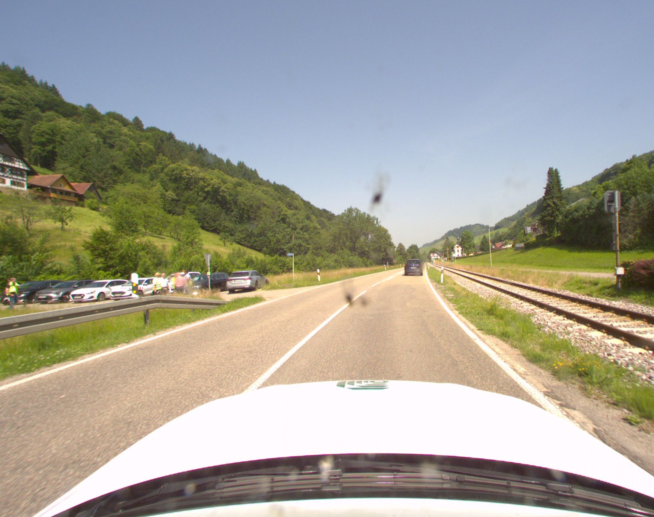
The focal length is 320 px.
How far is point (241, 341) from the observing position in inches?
259

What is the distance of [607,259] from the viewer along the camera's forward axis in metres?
39.8

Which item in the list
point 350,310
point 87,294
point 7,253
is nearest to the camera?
point 350,310

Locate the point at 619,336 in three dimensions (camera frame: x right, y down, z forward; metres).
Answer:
(5.73, 1.50, 5.68)

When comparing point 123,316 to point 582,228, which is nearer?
point 123,316

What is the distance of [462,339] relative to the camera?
6053mm

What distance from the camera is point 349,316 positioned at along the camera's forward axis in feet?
30.1

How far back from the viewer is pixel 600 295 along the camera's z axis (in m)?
11.5

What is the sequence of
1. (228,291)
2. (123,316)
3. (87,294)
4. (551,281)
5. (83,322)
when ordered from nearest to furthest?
(83,322) → (123,316) → (551,281) → (228,291) → (87,294)

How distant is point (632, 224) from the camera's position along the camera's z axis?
41.5m

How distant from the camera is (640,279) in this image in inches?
426

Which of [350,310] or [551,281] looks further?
[551,281]

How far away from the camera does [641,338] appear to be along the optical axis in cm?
577

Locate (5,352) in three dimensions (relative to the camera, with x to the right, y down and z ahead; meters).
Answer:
(-7.07, 2.06, 7.81)

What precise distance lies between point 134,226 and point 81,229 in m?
38.8

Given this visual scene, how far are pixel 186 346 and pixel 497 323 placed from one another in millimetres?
6703

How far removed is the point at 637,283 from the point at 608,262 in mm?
33577

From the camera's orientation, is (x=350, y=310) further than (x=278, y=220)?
No

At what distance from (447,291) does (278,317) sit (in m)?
9.34

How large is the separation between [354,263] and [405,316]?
6624 centimetres

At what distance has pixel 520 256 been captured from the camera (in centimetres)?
6541

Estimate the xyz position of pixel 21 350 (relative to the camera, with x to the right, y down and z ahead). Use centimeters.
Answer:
(-704, 211, 816)

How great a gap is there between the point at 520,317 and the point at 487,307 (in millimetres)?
1642
